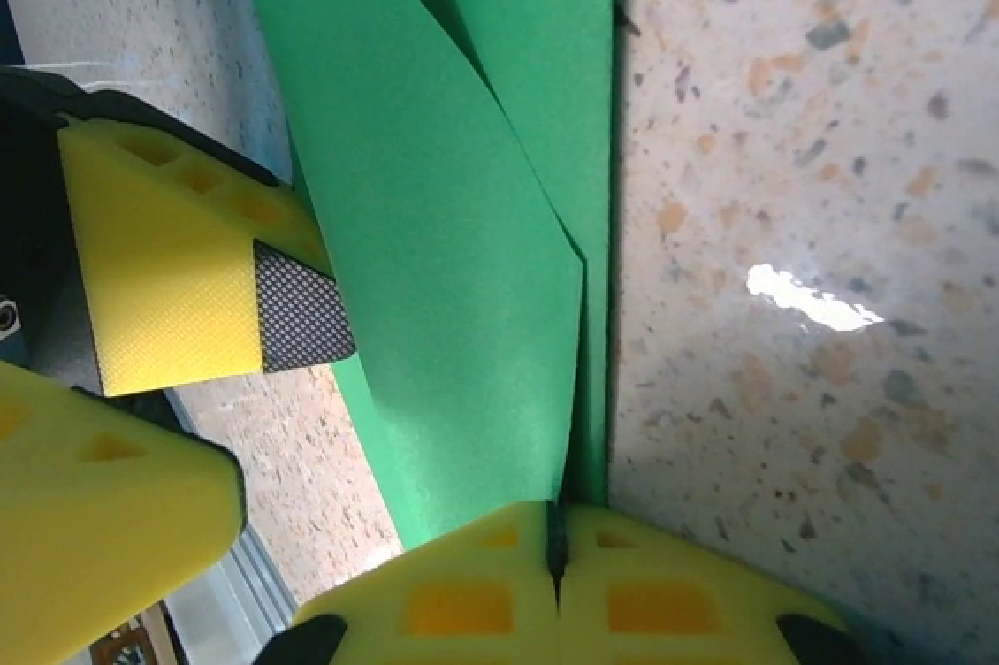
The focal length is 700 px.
[request] Work out how far the gripper fingertips are from the paper seen at (x=462, y=206).
1) 2.8 centimeters
2) 7.8 centimeters
3) 4.6 centimeters
[reply] 3
